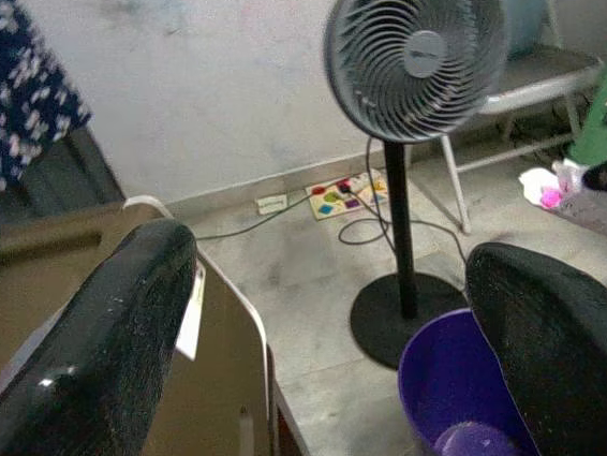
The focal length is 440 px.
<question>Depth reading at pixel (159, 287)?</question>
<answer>The distance between the lens and pixel (159, 287) is 7.6 cm.</answer>
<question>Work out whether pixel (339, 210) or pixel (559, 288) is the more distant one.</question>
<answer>Depth comparison of pixel (339, 210) and pixel (559, 288): the farther is pixel (339, 210).</answer>
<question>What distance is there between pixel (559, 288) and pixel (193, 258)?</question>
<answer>The real-world distance between pixel (559, 288) and pixel (193, 258) is approximately 7.3 cm.</answer>
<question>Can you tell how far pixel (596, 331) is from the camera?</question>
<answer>Pixel (596, 331) is at a depth of 6.3 cm.</answer>
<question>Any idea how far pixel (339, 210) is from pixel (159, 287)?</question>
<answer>The segment joining pixel (339, 210) and pixel (159, 287) has a length of 134.8 cm.</answer>
